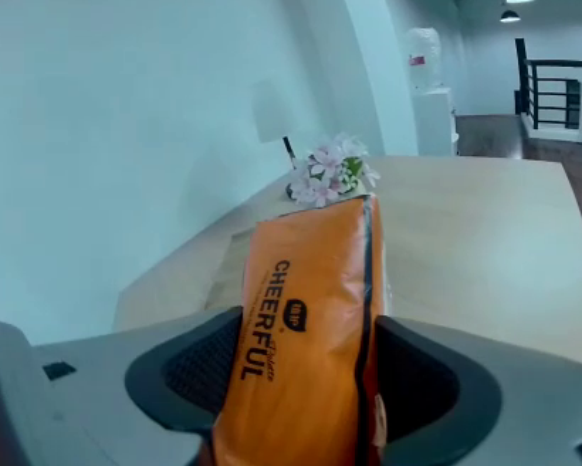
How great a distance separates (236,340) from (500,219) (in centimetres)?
48.1

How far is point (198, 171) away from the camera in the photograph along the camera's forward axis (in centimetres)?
73.7

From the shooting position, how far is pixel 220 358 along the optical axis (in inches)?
3.65

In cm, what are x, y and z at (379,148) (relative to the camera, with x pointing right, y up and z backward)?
(47.3, 45.1, -103.0)

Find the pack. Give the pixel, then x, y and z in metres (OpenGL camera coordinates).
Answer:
(304,272), at (0.007, -0.020, -0.109)

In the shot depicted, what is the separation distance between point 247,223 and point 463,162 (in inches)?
27.71

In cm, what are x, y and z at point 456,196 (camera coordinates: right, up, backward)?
(38.2, 7.7, -40.7)

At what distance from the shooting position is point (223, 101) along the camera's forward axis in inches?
28.25

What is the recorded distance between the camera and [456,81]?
252.1 cm

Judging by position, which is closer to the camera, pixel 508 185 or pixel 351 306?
pixel 351 306

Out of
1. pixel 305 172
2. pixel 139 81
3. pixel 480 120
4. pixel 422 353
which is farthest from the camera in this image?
pixel 480 120

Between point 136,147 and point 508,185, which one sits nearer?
point 508,185

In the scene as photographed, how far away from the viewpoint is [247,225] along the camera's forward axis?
694 mm

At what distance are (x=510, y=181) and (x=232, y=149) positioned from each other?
904mm

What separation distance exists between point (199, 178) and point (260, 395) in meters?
0.780

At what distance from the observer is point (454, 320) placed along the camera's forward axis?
0.236 metres

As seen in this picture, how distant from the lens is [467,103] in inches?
109.20

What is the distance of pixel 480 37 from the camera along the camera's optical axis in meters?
1.920
